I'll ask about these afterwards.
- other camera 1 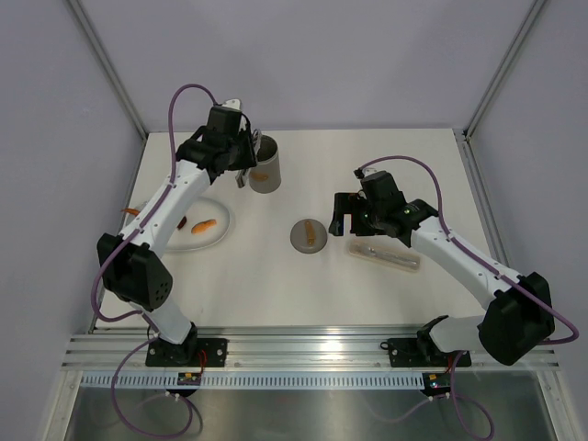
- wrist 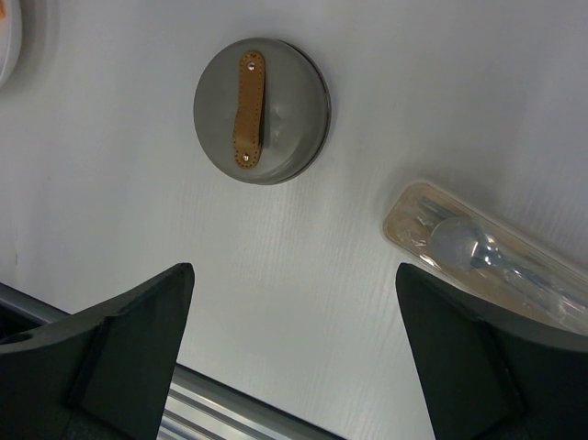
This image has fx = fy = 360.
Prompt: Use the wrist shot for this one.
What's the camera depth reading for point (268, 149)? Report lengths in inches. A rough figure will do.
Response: 10 in

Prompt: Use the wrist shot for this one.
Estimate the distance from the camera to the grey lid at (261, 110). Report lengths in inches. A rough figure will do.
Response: 10 in

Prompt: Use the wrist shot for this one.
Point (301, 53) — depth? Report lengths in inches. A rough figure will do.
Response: 10 in

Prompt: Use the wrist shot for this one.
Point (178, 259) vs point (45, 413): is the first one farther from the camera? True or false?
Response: True

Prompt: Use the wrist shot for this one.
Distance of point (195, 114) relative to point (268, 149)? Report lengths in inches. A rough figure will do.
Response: 3 in

